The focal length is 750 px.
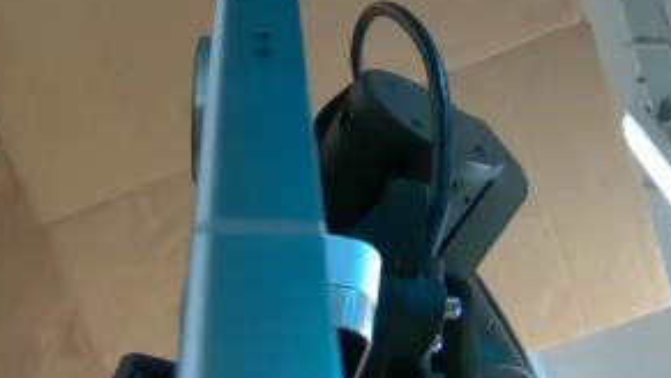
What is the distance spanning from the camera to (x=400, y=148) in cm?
25.6

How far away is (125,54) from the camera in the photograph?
960 millimetres

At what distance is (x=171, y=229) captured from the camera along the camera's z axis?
102.5 centimetres

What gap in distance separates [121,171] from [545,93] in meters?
0.568

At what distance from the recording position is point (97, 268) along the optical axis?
1.030 meters

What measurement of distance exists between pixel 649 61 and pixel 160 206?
305.6 centimetres

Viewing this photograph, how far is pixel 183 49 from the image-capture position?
37.93 inches

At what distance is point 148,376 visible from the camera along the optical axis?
0.215 meters

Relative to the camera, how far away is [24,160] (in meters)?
0.986

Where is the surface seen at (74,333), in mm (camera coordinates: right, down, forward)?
(-361, 200, 1001)

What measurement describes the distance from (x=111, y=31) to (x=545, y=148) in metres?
0.588

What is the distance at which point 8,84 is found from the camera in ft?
3.144

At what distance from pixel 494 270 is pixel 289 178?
1009 millimetres

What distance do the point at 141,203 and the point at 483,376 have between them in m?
0.785

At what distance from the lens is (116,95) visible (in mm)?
973

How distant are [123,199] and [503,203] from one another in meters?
0.814

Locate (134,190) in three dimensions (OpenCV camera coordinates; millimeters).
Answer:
(-278, 2, 1008)

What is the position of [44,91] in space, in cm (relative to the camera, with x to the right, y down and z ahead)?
(-39.1, -13.2, 96.5)
